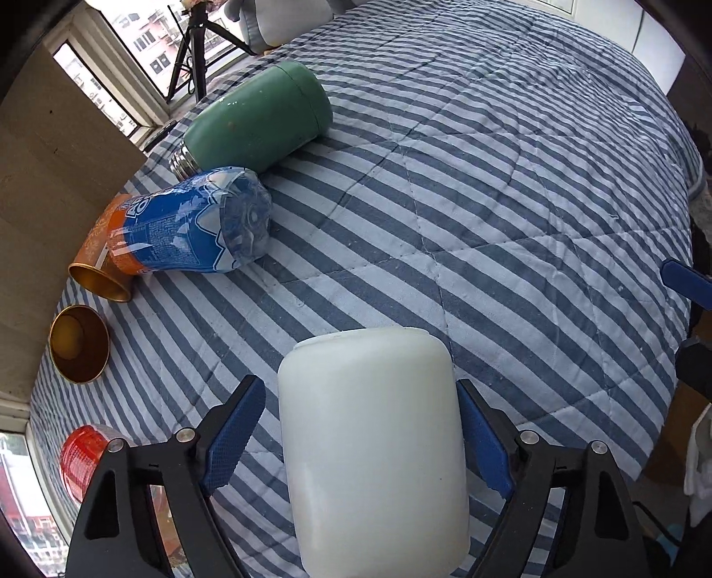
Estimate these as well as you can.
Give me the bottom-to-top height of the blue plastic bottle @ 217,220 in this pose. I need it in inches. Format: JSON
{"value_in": 2.5}
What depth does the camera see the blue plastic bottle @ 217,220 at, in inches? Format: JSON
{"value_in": 4.9}
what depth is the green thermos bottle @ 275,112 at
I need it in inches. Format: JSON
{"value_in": 5.9}
